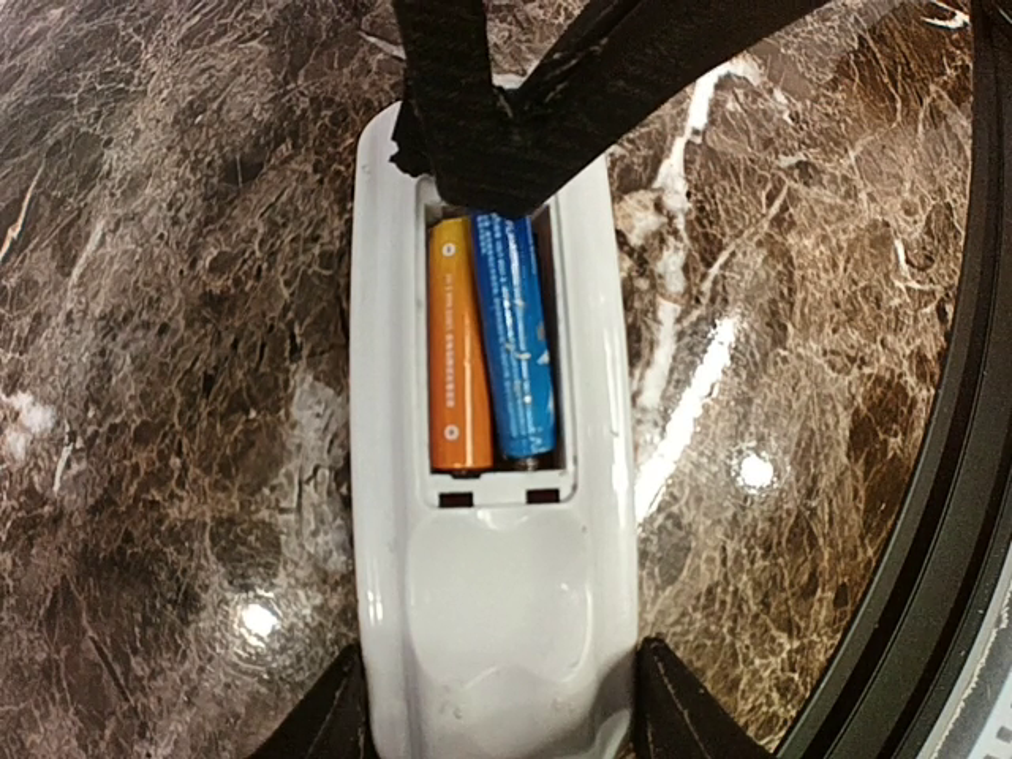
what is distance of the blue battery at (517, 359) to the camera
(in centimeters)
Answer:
Roughly 8.6 centimeters from the viewpoint.
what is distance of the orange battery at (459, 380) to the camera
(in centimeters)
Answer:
Roughly 8.6 centimeters from the viewpoint.
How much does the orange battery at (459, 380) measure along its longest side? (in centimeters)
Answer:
Around 4.2 centimeters, longest side.
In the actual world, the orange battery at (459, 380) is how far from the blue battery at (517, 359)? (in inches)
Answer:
Close to 0.4 inches.
